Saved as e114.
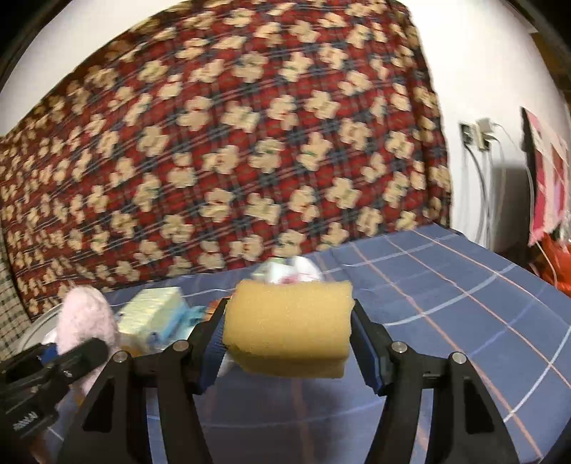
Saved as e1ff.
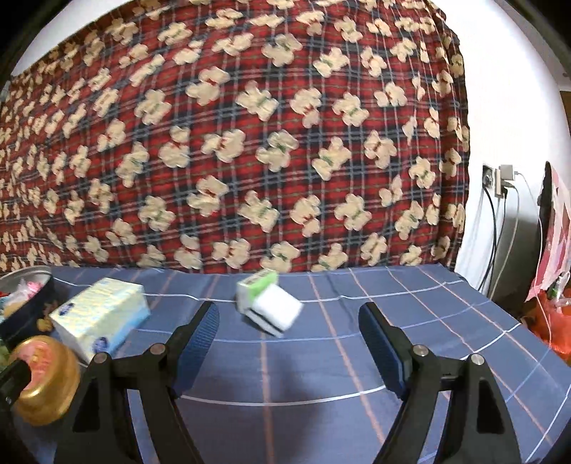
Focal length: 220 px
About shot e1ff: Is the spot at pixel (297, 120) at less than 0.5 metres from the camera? yes
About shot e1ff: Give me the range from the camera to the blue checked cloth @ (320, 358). approx. 0.22 metres
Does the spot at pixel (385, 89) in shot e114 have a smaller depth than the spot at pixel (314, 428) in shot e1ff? no
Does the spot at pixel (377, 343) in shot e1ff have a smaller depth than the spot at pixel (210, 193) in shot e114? yes
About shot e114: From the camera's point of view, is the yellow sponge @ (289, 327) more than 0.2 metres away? no
